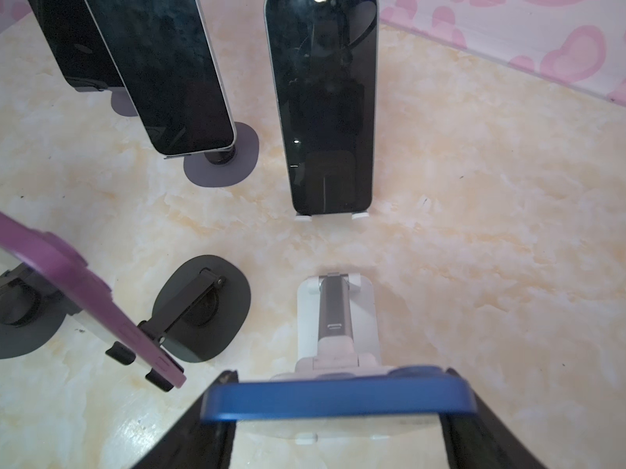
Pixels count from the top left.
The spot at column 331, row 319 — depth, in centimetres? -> Roughly 17.0 centimetres.
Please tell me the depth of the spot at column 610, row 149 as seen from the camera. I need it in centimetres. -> Roughly 25.2 centimetres.
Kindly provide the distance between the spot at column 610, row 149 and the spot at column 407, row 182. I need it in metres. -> Roughly 0.219 metres.
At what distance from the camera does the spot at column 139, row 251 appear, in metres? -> Roughly 0.270 metres.
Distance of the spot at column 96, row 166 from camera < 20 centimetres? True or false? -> False.
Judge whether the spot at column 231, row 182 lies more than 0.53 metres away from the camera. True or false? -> False.
